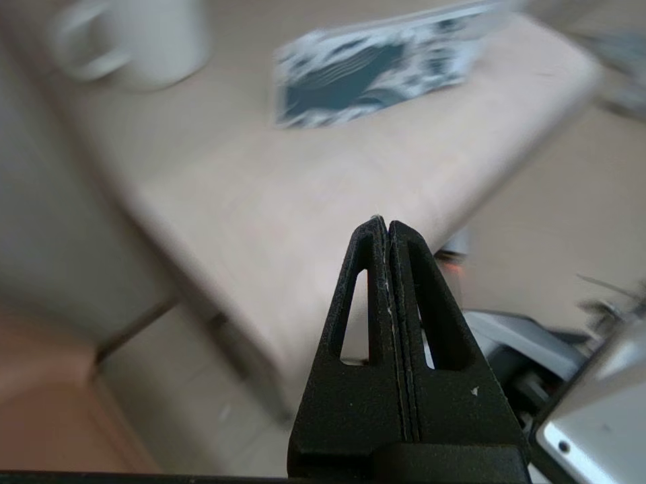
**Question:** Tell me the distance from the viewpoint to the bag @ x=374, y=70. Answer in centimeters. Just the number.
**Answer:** 37.7

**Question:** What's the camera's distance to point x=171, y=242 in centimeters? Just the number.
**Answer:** 33.8

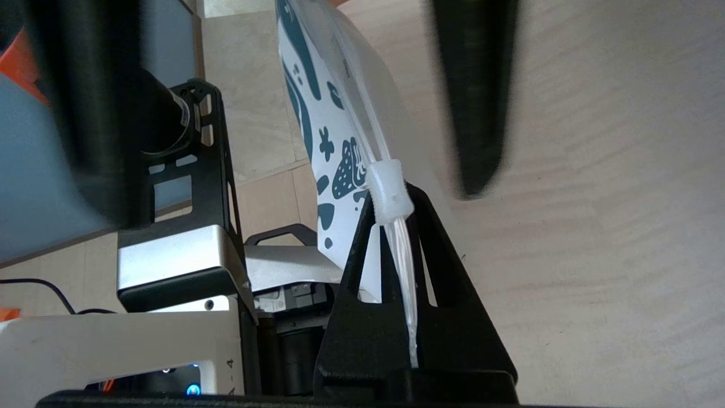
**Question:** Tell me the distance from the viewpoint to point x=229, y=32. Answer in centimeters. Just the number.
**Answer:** 148.6

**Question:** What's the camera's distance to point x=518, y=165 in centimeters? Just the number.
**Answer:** 21.6

